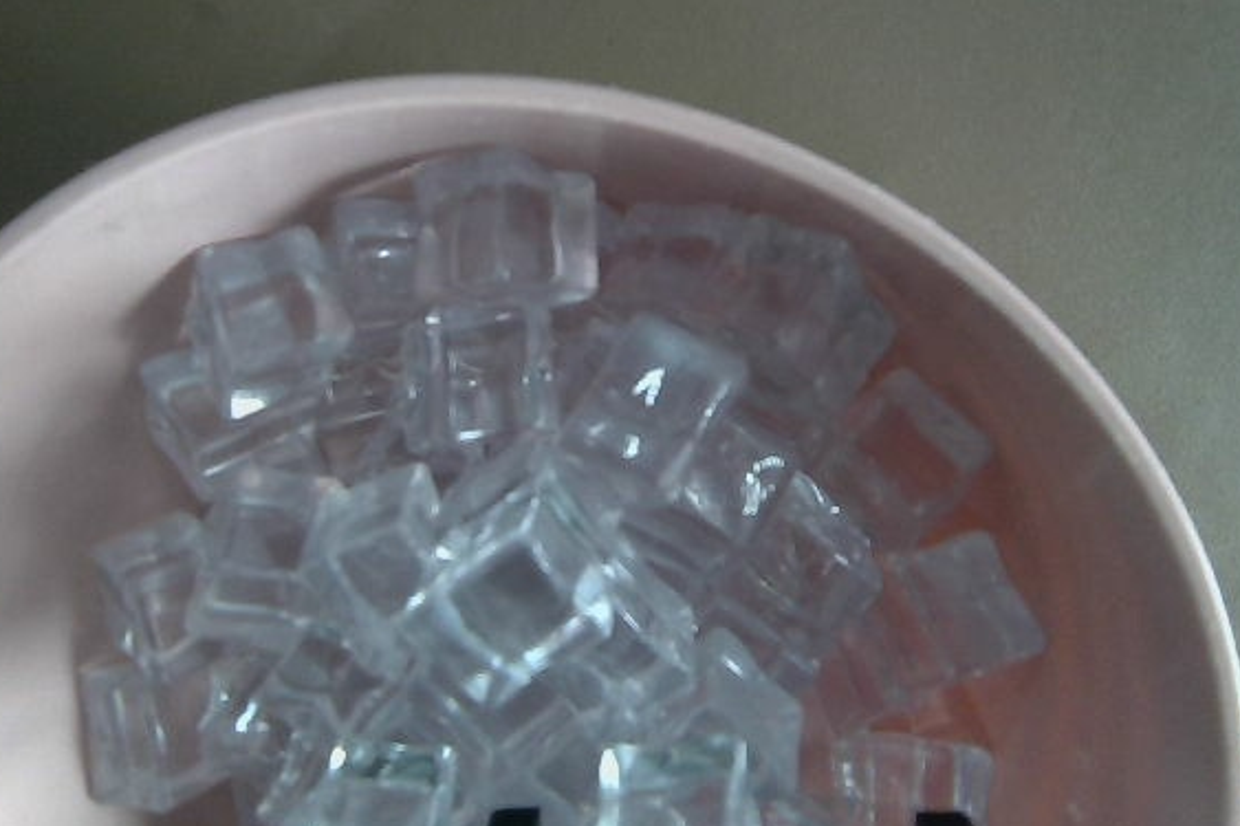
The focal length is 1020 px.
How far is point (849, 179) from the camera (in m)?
0.121
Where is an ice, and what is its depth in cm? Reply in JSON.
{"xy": [267, 320], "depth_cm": 16.9}
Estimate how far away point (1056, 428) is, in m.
0.139
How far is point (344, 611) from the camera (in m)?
0.170
